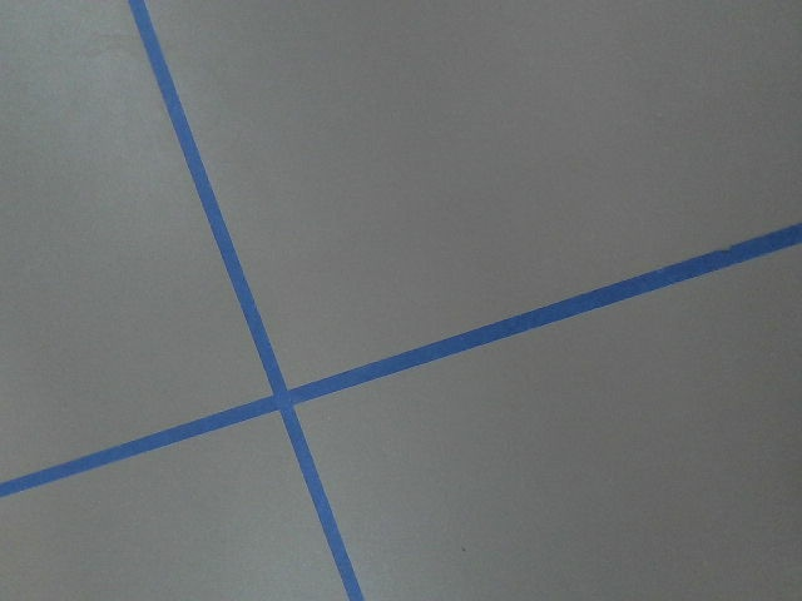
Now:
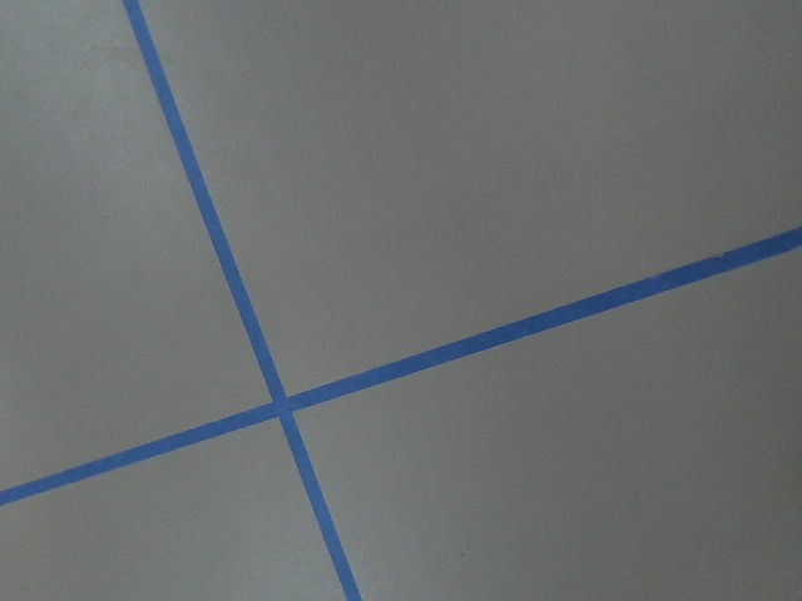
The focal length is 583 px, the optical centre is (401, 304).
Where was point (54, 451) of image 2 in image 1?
[52, 444]
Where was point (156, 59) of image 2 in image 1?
[156, 47]
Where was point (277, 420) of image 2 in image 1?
[278, 413]
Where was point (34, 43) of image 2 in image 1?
[33, 30]
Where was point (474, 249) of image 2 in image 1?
[478, 241]
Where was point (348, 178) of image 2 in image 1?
[352, 168]
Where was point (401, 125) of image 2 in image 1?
[405, 115]
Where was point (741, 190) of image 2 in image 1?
[749, 183]
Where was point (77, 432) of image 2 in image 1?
[75, 425]
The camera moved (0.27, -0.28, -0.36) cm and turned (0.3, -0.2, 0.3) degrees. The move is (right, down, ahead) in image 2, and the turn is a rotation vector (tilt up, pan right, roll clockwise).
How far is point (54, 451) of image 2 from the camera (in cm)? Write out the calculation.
Match in image 1: (52, 444)
Lens distortion: small
Corrected for the turn = (52, 444) rotated by (-0.3, 0.2, -0.3) degrees = (55, 449)
Shift in y = 449 - 451 = -2 px, too small to triangulate
Estimated depth ≈ 41.7 cm
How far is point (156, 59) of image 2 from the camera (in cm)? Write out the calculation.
Match in image 1: (156, 47)
Lens distortion: small
Corrected for the turn = (156, 47) rotated by (-0.3, 0.2, -0.3) degrees = (158, 52)
Shift in y = 52 - 59 = -7 px, too small to triangulate
Estimated depth ≈ 36.5 cm
